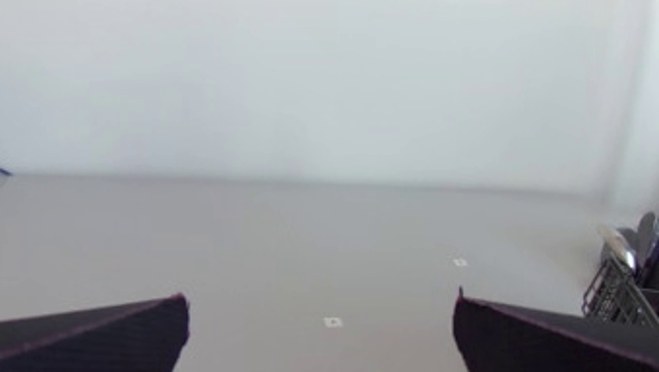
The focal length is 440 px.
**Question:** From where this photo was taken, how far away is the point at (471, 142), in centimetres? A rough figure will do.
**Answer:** 85 centimetres

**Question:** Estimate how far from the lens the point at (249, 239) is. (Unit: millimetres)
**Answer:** 583 millimetres

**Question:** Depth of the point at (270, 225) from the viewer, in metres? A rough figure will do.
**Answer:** 0.63 metres

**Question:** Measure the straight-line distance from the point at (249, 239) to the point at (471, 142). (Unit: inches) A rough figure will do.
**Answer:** 20 inches

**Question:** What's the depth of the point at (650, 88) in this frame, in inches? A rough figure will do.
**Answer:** 35 inches

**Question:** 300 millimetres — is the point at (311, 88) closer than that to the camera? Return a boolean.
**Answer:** false

